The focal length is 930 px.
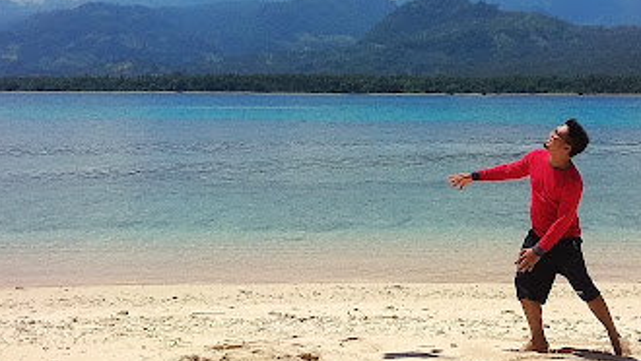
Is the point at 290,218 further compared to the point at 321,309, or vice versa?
the point at 290,218

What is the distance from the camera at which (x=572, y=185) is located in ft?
26.5

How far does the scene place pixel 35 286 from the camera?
17.5m

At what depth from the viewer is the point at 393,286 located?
53.2ft

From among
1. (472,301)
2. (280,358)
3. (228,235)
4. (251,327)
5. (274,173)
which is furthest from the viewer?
(274,173)

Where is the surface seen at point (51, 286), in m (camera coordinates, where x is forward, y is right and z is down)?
(17.47, -4.73, 1.84)

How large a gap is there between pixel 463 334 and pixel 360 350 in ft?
5.79

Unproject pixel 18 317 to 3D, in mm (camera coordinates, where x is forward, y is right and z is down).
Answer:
(13068, -3944, 1778)

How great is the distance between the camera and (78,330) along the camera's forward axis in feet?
37.5

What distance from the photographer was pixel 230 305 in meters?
14.2

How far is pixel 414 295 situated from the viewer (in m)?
15.0

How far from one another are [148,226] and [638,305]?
14749 millimetres

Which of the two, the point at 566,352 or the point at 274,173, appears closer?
the point at 566,352

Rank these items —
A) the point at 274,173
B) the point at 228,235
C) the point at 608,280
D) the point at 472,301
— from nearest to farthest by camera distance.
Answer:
the point at 472,301 → the point at 608,280 → the point at 228,235 → the point at 274,173

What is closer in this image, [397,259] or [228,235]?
[397,259]

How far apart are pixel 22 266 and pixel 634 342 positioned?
13638 millimetres

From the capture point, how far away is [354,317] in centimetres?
1238

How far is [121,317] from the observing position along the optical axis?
41.5 feet

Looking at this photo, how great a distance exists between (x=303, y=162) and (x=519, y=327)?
1350 inches

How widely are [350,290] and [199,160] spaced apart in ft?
104

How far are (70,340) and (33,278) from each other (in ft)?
27.4

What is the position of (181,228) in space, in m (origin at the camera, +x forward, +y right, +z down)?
(24.69, -3.50, 1.19)

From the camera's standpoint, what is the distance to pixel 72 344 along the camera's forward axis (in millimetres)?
10207
